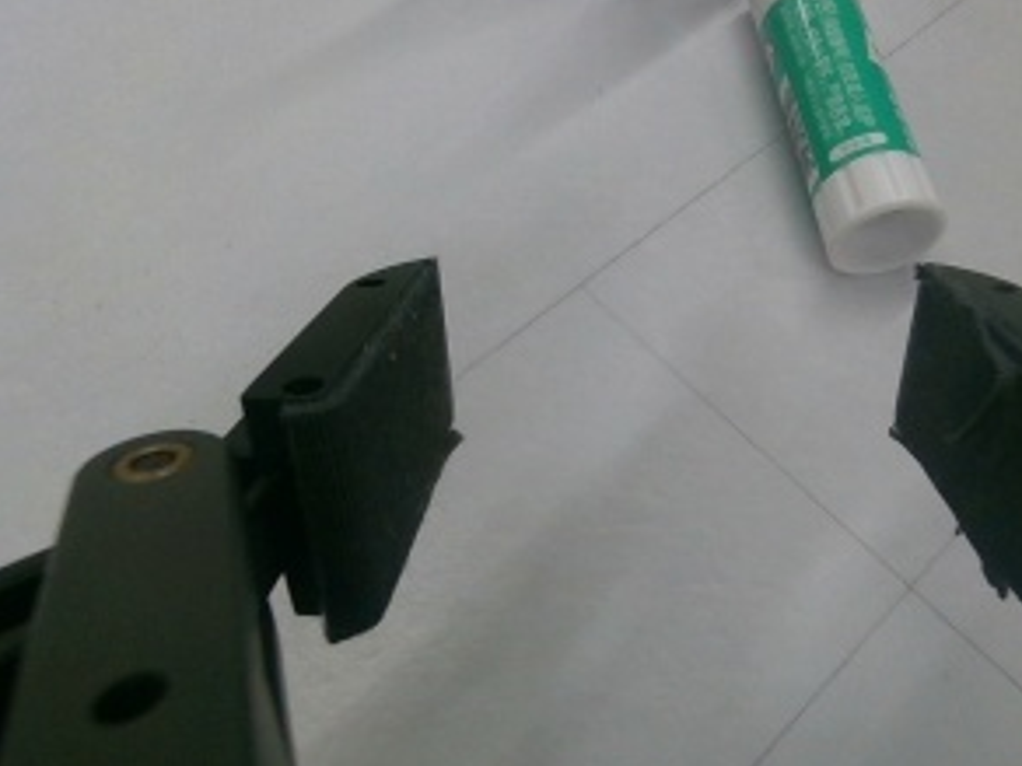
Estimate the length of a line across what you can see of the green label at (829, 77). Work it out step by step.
Real size ~ 2.2 cm
Edge pixels: (779, 96), (874, 62)
Size in pixels = sqrt((874 - 779)**2 + (96 - 62)**2) = 101 px
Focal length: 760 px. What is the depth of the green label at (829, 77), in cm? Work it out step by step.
Depth = focal length * real size / size in pixels = 760 * 2.2 / 101 = 16.6 cm
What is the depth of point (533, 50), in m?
0.207
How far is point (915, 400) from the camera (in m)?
0.108
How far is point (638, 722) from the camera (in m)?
0.131
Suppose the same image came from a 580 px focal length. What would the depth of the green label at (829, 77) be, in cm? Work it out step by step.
Depth = focal length * real size / size in pixels = 580 * 2.2 / 101 = 12.6 cm
